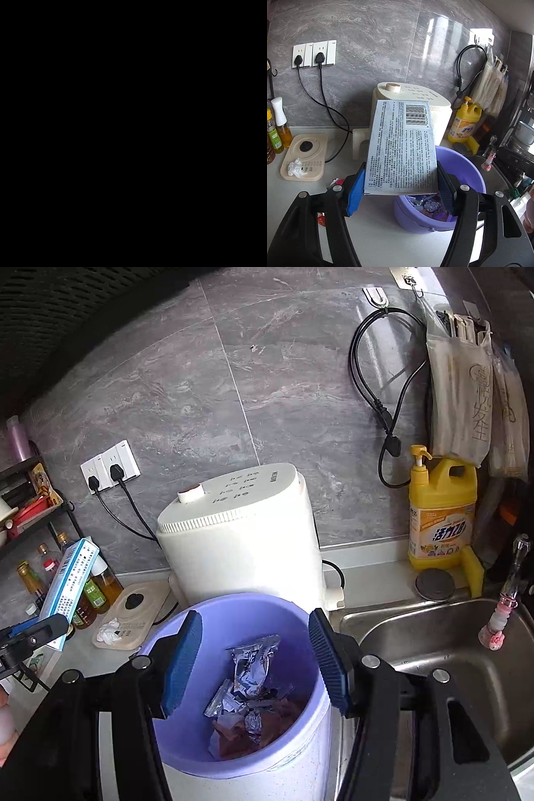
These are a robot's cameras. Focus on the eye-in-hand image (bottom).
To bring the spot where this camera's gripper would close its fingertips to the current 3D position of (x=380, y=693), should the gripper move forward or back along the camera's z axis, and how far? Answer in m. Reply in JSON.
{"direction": "back", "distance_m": 0.072}

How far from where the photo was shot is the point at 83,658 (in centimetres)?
43.1

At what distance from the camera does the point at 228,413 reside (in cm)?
41.6

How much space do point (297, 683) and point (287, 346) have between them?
19.49 inches

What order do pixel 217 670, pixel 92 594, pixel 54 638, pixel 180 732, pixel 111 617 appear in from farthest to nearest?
pixel 92 594
pixel 111 617
pixel 217 670
pixel 180 732
pixel 54 638

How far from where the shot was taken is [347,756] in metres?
0.20

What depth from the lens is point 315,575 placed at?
32.5cm

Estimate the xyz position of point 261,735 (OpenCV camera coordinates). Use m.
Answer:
(-0.002, 0.212, 0.205)

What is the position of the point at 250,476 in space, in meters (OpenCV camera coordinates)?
(-0.024, -0.085, 0.365)

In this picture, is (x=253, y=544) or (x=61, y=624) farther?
(x=253, y=544)

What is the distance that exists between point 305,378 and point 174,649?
43.4 cm

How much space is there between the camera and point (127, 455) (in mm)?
464

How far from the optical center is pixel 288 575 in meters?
0.29

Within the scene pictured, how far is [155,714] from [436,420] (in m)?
0.48

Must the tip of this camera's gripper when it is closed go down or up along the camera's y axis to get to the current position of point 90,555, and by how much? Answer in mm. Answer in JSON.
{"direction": "up", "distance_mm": 26}

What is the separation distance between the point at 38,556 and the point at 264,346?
823mm

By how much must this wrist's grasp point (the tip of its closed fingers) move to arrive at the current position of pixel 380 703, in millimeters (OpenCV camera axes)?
(37, 1, -75)

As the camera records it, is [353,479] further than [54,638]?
Yes

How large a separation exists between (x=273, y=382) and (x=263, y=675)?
0.44 m

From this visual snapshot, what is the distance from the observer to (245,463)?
1.509 feet

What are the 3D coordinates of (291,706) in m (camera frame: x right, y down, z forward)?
(0.029, 0.186, 0.227)

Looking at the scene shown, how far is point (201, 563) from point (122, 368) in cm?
45.3

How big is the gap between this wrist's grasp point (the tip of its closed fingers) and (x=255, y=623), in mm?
155

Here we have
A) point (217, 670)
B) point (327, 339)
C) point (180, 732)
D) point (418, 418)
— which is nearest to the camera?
point (180, 732)

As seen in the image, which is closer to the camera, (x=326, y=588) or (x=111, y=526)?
(x=326, y=588)

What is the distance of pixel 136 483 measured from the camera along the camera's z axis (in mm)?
506

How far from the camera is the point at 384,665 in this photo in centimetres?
6.6
